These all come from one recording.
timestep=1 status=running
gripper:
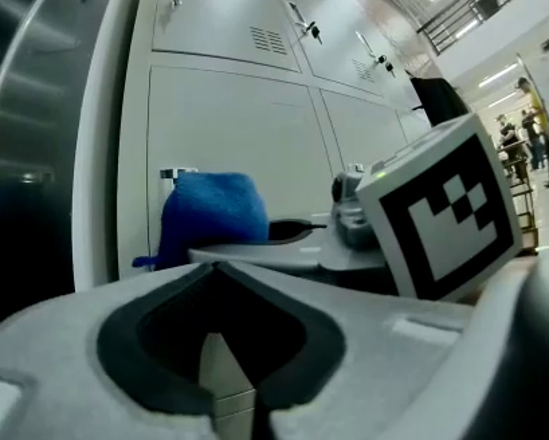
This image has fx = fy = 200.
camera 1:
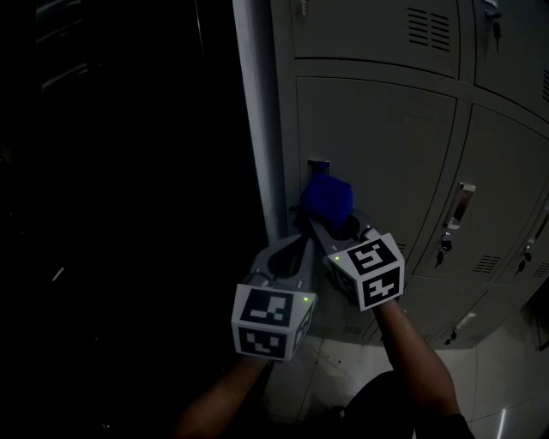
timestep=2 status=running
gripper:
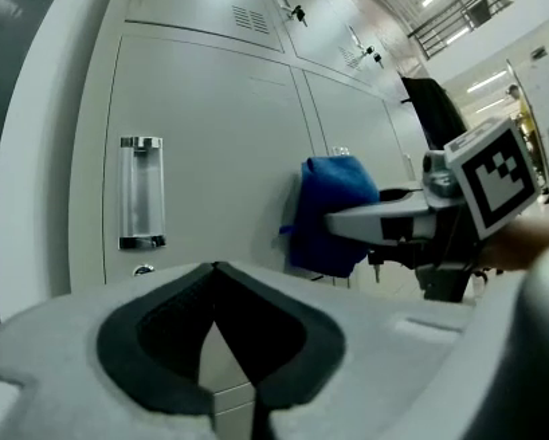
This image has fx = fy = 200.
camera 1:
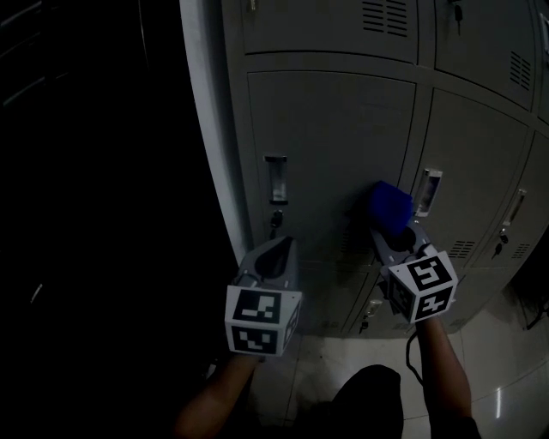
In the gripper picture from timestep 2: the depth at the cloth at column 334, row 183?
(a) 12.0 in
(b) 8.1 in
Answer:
(b)
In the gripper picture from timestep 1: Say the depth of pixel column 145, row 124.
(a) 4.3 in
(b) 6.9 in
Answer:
(b)
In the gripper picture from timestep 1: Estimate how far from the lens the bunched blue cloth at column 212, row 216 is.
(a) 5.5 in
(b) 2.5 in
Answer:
(a)
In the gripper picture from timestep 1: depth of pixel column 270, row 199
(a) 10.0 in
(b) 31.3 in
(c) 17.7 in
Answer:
(a)
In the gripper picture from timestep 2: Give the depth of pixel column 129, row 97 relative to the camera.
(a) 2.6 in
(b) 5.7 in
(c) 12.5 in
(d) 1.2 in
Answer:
(b)
